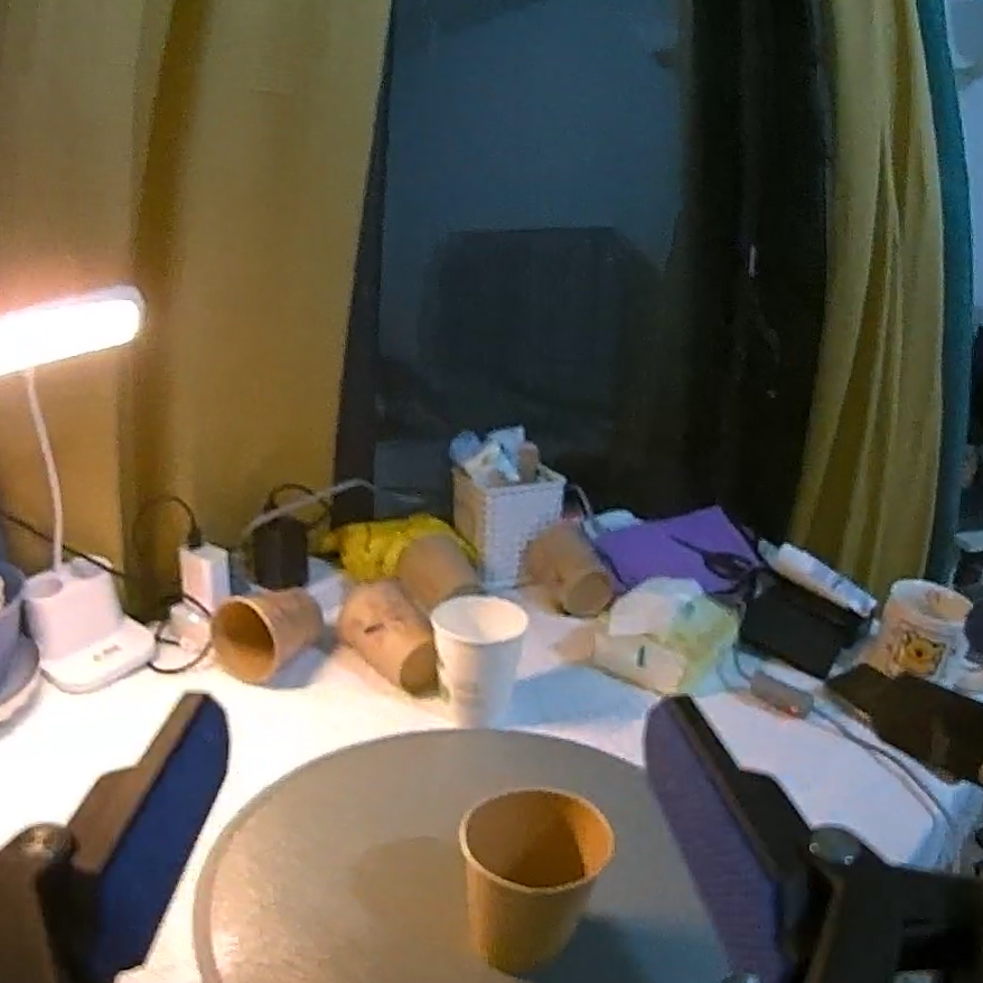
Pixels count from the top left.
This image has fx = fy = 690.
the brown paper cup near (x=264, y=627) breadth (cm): 9.7
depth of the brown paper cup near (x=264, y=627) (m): 0.577
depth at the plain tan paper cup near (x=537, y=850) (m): 0.317
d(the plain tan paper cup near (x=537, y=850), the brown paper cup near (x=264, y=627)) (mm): 335
